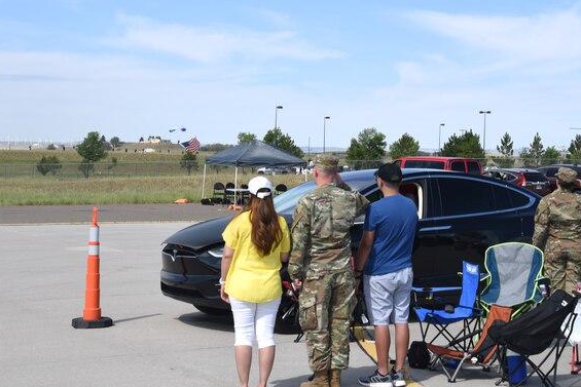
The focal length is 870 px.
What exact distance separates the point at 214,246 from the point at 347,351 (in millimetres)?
2721

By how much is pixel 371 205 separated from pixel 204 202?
86.2 ft

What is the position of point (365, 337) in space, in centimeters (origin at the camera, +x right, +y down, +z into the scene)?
(75, 144, 880)

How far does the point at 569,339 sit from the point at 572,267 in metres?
1.55

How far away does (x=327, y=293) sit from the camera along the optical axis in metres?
6.36

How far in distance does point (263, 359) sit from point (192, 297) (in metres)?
2.59

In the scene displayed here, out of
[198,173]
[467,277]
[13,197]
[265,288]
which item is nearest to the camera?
[265,288]

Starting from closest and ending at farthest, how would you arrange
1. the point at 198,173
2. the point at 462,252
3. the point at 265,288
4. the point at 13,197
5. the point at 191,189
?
the point at 265,288, the point at 462,252, the point at 13,197, the point at 191,189, the point at 198,173

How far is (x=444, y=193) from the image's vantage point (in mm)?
9920

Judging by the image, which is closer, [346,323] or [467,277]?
[346,323]

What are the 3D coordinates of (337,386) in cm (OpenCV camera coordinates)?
(35, 144, 657)

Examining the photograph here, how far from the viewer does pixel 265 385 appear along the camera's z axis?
6374mm

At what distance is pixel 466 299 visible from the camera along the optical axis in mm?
7572

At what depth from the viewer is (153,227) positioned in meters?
22.3

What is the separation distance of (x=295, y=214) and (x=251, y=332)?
0.92 meters

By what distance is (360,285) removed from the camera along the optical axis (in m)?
8.37

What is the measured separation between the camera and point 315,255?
6.40 m

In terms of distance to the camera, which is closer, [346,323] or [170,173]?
[346,323]

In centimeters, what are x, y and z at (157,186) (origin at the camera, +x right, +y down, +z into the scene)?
(-747, -40, 4896)

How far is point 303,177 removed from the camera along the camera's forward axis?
5733cm

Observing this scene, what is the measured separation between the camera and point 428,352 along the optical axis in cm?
758

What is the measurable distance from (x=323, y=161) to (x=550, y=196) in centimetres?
306
